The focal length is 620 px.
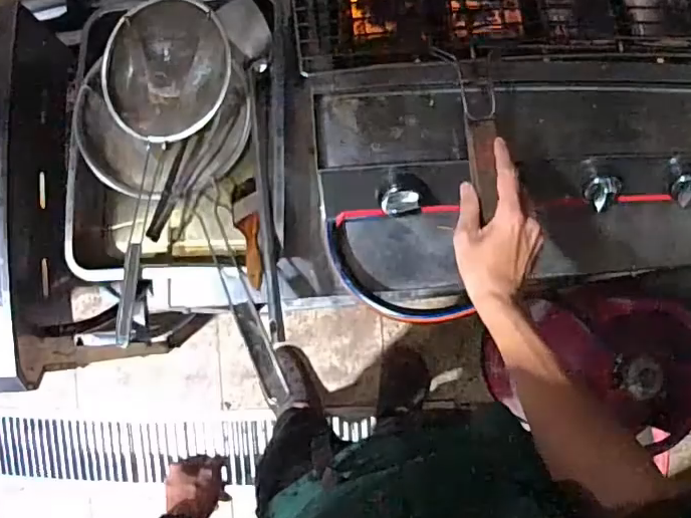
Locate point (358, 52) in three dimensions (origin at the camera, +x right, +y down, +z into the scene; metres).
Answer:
(0.014, -0.226, 0.651)

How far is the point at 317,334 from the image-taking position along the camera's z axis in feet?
4.779

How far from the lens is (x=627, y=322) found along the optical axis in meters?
0.842

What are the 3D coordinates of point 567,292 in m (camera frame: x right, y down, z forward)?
(0.316, 0.046, 0.844)

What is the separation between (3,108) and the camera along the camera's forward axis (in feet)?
2.589

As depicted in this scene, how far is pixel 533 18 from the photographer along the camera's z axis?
646 mm

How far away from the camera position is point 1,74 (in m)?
0.793

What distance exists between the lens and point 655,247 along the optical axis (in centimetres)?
77.7

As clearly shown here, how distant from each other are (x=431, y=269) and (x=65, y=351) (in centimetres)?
56.7

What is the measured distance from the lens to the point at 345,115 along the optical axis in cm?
66.3

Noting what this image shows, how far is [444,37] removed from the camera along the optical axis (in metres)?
0.641

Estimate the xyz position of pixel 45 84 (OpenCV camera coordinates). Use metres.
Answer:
(-0.493, -0.291, 0.907)

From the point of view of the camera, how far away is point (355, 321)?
1.437 meters
